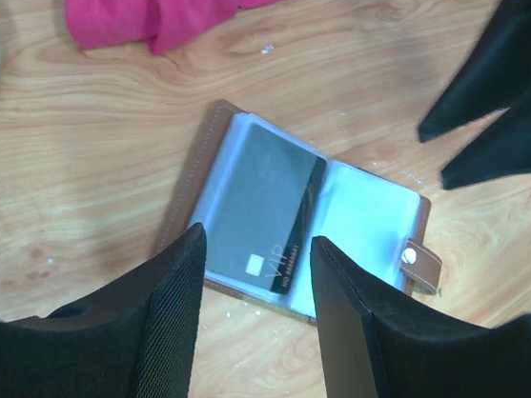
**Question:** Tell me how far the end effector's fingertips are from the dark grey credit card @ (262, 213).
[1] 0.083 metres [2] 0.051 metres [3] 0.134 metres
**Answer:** 1

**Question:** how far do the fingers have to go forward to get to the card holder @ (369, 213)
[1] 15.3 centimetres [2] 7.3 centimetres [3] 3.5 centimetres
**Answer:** 2

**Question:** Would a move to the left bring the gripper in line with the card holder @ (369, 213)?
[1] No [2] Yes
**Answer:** 1

